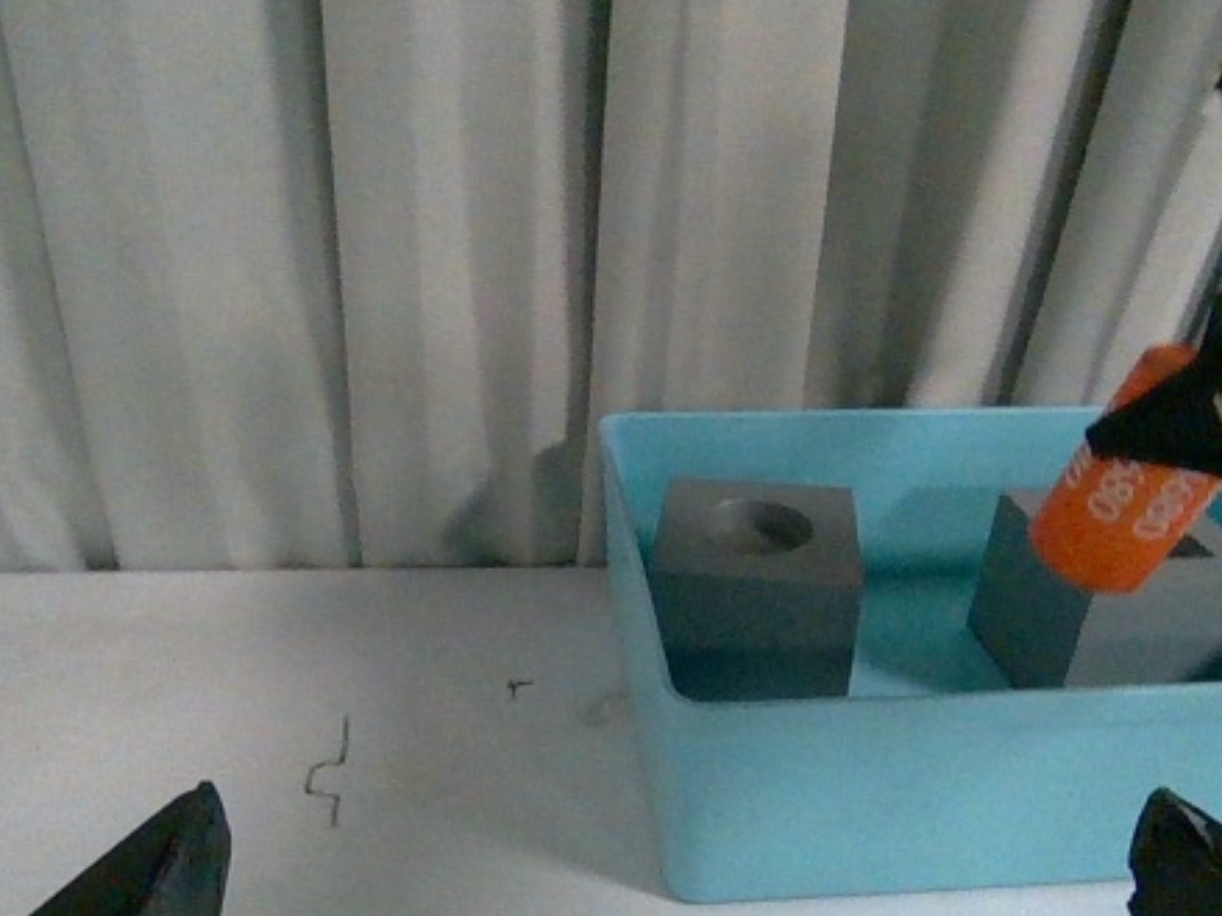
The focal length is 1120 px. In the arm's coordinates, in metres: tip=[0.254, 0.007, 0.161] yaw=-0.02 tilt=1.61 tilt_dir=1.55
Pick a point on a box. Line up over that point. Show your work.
Box: at (975, 786)
Spot straight below the gripper: below the picture
Gap right in the picture ≈ 0.146 m
Gap up in the picture ≈ 0.231 m
Picture right, in the arm's axes = (cos(yaw), sin(yaw)) = (cos(-0.02), sin(-0.02)) = (1.000, -0.020)
Picture up, in the arm's axes = (-sin(yaw), cos(yaw)) = (0.020, 1.000)
Move = gap right * picture right + gap up * picture up = 0.146 * (1.000, -0.020) + 0.231 * (0.020, 1.000) = (0.151, 0.228) m
Target = tip + move = (0.254, 0.007) + (0.151, 0.228) = (0.405, 0.235) m
Length of the move = sqrt(0.151^2 + 0.228^2) = 0.273 m
Lined up already (within 0.02 m)? 0.273 >= 0.02, so no
